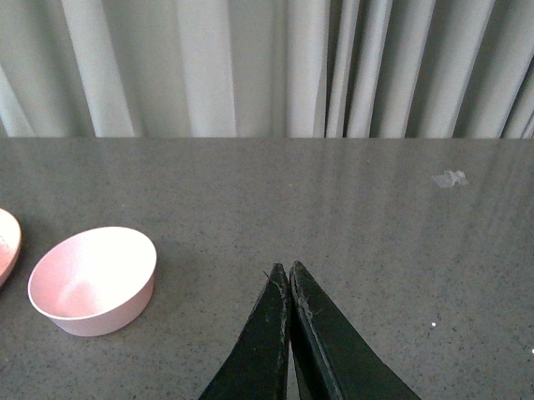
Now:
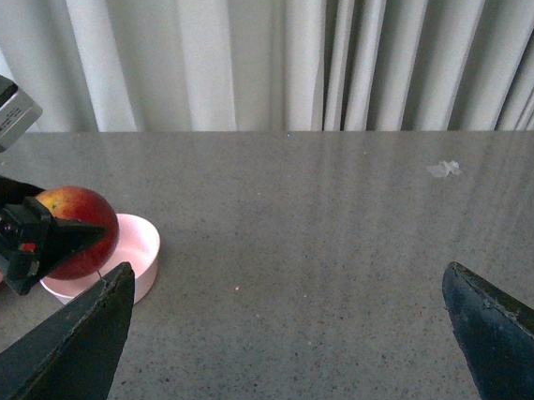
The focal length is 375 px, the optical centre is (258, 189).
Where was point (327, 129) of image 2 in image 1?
[329, 136]
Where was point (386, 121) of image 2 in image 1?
[390, 128]
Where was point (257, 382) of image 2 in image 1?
out of view
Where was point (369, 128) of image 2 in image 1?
[373, 135]
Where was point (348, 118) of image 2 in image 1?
[350, 124]
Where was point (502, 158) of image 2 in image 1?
[509, 168]
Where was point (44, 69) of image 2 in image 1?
[39, 73]
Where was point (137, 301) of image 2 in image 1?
[132, 319]
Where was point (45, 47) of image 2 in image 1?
[40, 50]
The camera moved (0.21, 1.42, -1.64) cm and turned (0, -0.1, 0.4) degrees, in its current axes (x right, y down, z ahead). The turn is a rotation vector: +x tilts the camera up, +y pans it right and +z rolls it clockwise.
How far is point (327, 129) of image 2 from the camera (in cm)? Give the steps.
Same point in image 1: (329, 136)
Lens distortion: small
With the camera's turn undone = (329, 136) rotated by (0, 0.1, -0.4) degrees = (329, 135)
Shift in y = 135 - 129 = 6 px, too small to triangulate
Depth by eye ≈ 71.6 cm
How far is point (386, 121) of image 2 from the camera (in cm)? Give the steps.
Same point in image 1: (390, 128)
Lens distortion: small
With the camera's turn undone = (390, 128) rotated by (0, 0.1, -0.4) degrees = (390, 127)
Shift in y = 127 - 121 = 6 px, too small to triangulate
Depth by eye ≈ 70.7 cm
